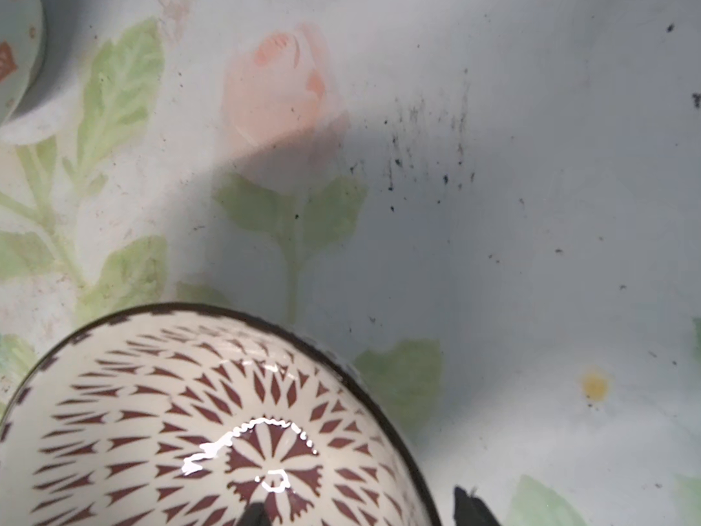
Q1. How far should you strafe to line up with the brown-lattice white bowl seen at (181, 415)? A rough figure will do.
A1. Left 6 centimetres

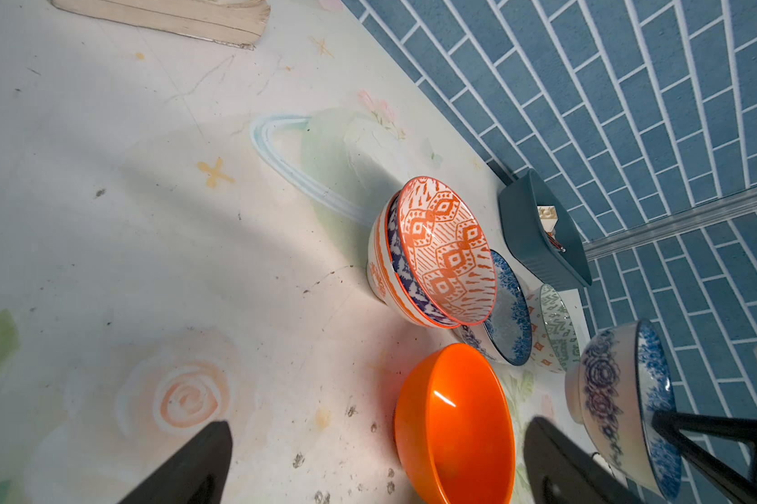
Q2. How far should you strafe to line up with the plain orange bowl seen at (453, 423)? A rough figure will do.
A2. Right 7 centimetres

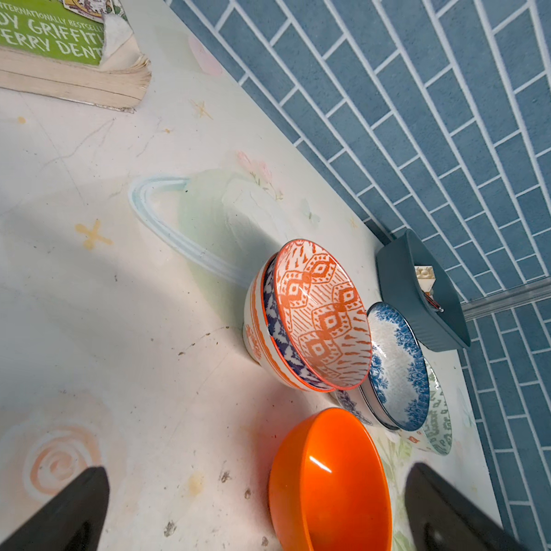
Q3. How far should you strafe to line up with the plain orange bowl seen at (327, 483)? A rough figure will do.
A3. Right 6 centimetres

